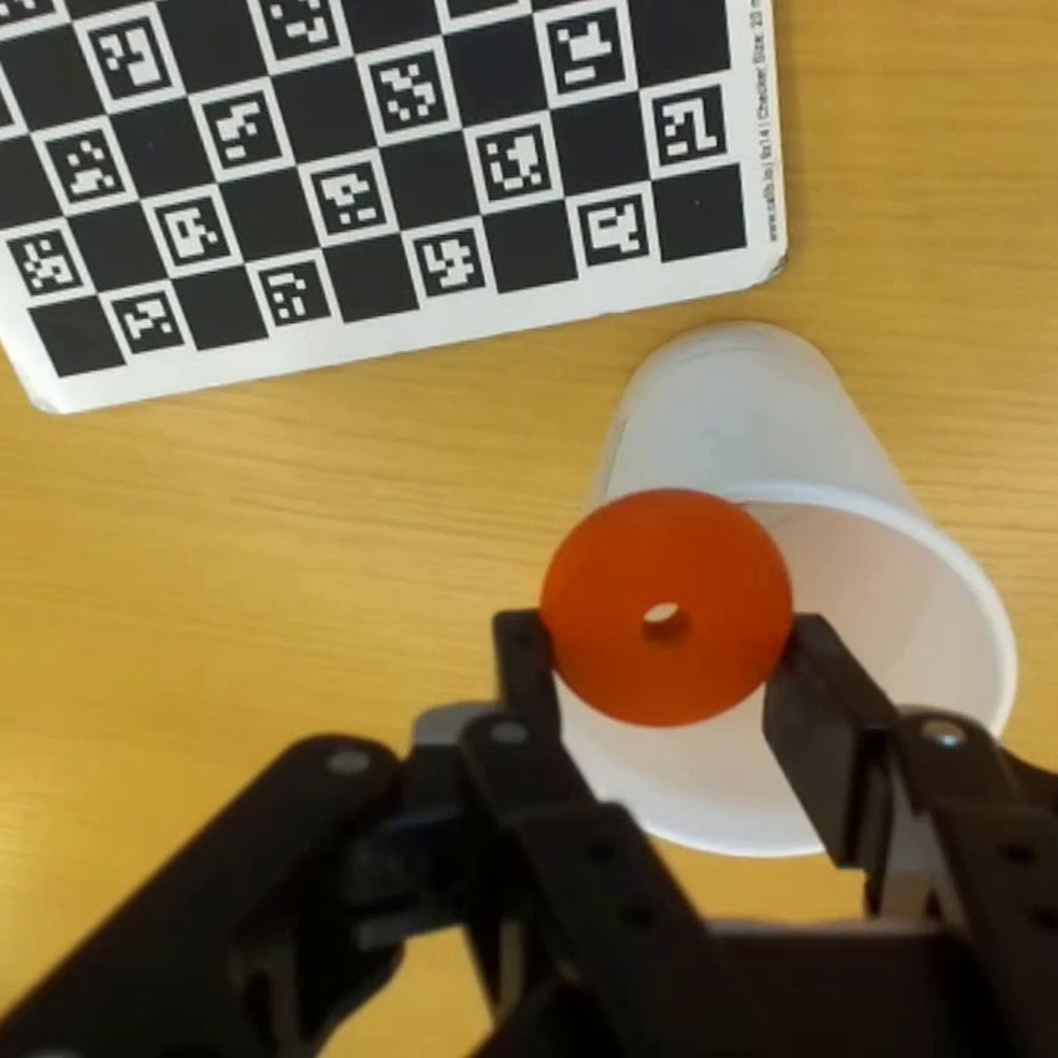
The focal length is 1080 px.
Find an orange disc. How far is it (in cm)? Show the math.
Position in the image: (667, 578)
Opposite edges: (635, 494), (701, 721)
Size in the image = sqrt((701 - 635)**2 + (721 - 494)**2) = 236 px
Real size ~ 3.6 cm
Depth = focal length * real size / size in the image = 1080 * 3.6 / 236 = 16.5 cm
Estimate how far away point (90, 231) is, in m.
0.263
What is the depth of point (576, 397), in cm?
29.1
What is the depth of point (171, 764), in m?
0.402
